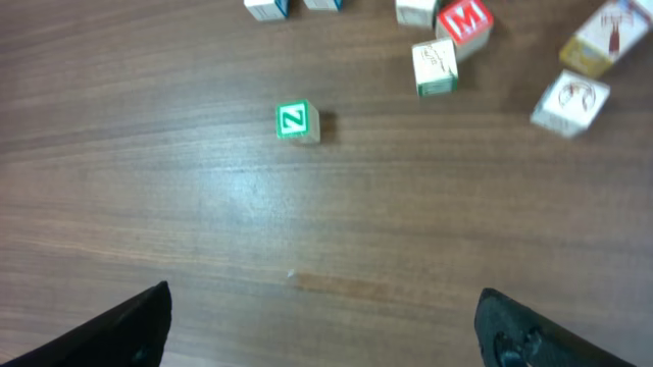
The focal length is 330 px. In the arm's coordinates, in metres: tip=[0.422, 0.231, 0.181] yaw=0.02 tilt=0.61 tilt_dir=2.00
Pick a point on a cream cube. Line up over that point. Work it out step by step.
Cream cube: at (574, 97)
Where the gripper would land: (385, 252)
Gap right in the image ≈ 0.133 m
Gap up in the image ≈ 0.109 m
Image right, in the arm's axes = (cos(yaw), sin(yaw)) = (cos(0.02), sin(0.02)) = (1.000, 0.020)
Image up, in the arm's axes = (-sin(yaw), cos(yaw)) = (-0.020, 1.000)
Move = gap right * image right + gap up * image up = 0.133 * (1.000, 0.020) + 0.109 * (-0.020, 1.000) = (0.131, 0.112) m
New position = tip + move = (0.422, 0.231) + (0.131, 0.112) = (0.553, 0.343) m
Distance to move = sqrt(0.131^2 + 0.112^2) = 0.172 m
Lined up before the move (within 0.02 m)? 0.172 >= 0.02, so no
